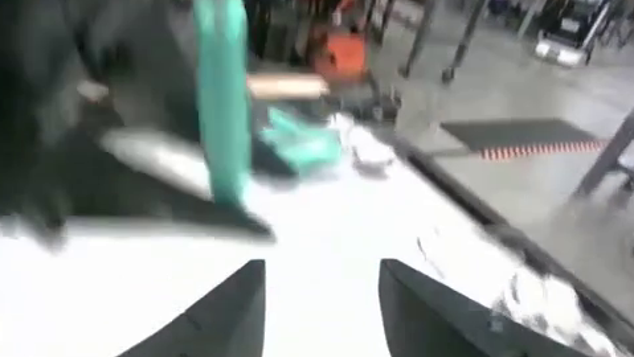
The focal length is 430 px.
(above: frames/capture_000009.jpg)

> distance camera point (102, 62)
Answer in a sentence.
Relative to the camera, point (102, 62) sits at a depth of 14.3 centimetres.
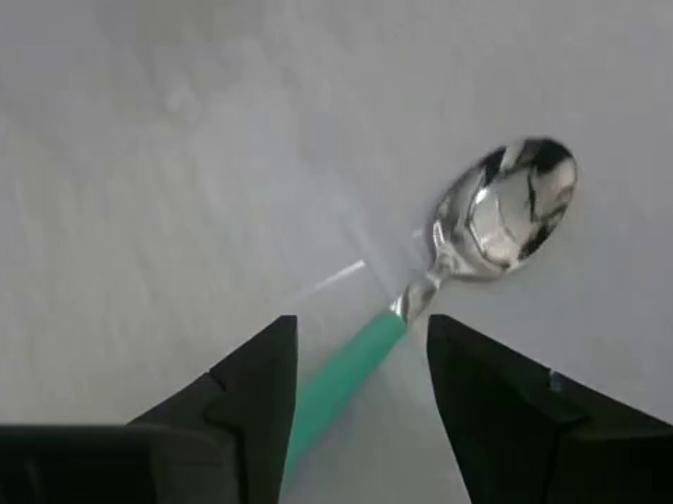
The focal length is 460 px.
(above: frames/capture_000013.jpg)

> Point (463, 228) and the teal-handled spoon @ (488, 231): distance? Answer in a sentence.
The distance from point (463, 228) to the teal-handled spoon @ (488, 231) is 1.0 centimetres.
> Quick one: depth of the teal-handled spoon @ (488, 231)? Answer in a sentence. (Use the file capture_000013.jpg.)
Relative to the camera, the teal-handled spoon @ (488, 231) sits at a depth of 17.6 centimetres.
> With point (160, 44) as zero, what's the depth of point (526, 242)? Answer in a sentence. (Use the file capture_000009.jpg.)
How much farther point (526, 242) is than point (160, 44) from the camera: 39.5 centimetres.
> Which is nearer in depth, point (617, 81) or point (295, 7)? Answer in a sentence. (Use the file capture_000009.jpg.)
Between point (617, 81) and point (295, 7), the one closer to the camera is point (295, 7).
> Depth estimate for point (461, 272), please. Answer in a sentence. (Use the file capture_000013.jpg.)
In camera coordinates, point (461, 272) has a depth of 17.1 centimetres.
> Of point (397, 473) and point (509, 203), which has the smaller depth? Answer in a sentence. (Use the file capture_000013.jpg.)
Between point (397, 473) and point (509, 203), the one closer to the camera is point (397, 473).
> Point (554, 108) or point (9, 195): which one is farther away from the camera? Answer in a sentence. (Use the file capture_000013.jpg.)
Measured from the camera, the farther of point (554, 108) and point (9, 195) is point (554, 108).
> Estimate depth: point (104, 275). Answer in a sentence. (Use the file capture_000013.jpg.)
The estimated depth of point (104, 275) from the camera is 16.1 centimetres.
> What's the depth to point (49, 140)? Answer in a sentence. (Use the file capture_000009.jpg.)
The distance between the lens and point (49, 140) is 11.6 centimetres.
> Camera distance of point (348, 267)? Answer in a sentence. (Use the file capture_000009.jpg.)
Point (348, 267) has a depth from the camera of 43.7 centimetres.
